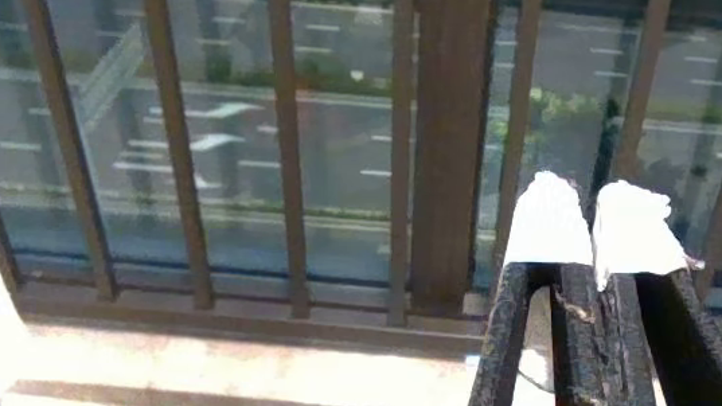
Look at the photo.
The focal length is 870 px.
- whats closer to the camera the point at x=42, y=67 or the point at x=89, y=244
= point at x=42, y=67
- What's the spatial distance between the point at x=27, y=186 and the point at x=42, y=67, in cm? No need to be exact. Digits only.
= 19
- Find the depth of the point at x=246, y=308. In cm, please. No need to be exact. Digits only.
= 116
- what's the real distance the point at x=132, y=151 to the point at x=246, y=308
In cm, please. No need to be exact. Digits only.
= 24
- What is the distance between the camera and the point at x=320, y=190, in cm? No need to be exact. Digits only.
= 107
- How far off is the point at x=218, y=184 from whoever took this picture, in cm? No need to be exact. Digits only.
= 111
- depth from camera for the point at x=132, y=151
In cm, please. No need to be exact. Digits only.
= 110
